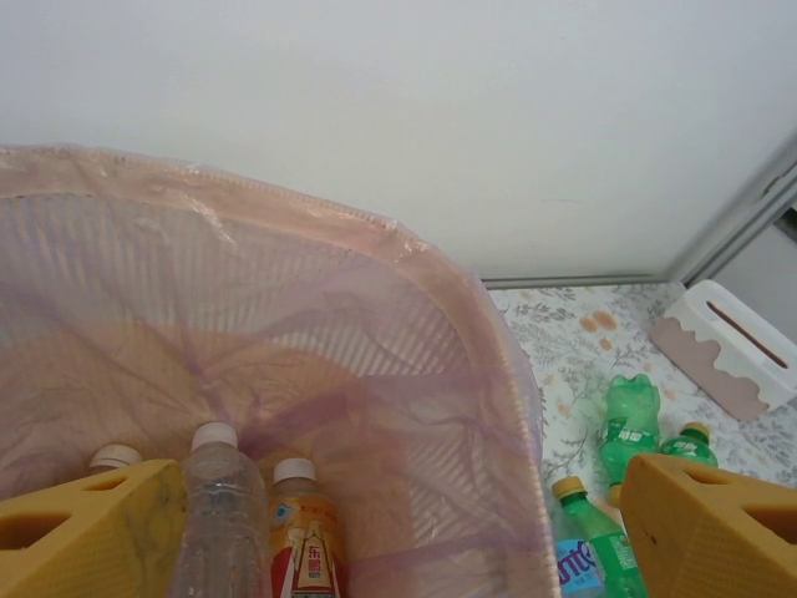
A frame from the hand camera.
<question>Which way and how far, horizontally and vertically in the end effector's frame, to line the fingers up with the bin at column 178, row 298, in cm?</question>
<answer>11.9 to the left, 4.0 down</answer>
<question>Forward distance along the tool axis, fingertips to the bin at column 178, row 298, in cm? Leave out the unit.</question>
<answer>16.6</answer>
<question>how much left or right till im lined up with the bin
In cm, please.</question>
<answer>11.9 to the left</answer>
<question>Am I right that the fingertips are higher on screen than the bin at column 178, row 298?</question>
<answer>no</answer>
